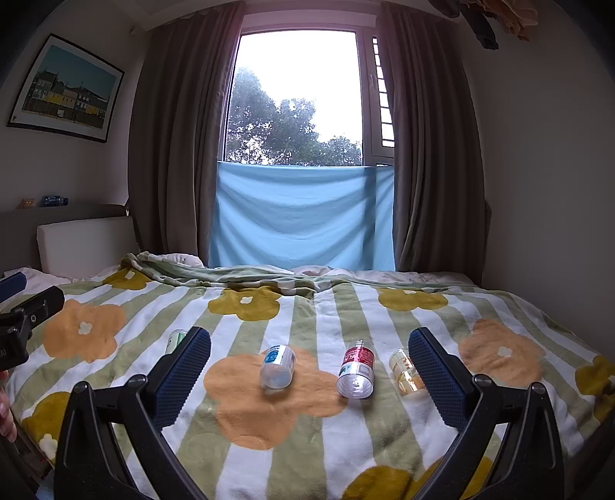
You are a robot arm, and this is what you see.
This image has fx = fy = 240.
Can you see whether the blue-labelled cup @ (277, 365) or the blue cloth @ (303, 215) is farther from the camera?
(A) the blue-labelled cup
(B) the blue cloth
(B)
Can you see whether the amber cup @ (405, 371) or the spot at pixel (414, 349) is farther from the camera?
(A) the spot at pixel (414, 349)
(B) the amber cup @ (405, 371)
(B)
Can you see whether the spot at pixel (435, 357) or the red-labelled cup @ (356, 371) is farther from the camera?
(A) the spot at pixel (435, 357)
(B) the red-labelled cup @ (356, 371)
(B)
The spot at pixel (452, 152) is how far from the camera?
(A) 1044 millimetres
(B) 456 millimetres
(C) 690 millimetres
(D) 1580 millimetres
(A)
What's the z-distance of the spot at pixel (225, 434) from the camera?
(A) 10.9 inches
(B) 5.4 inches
(A)
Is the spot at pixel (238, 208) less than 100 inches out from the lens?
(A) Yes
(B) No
(A)
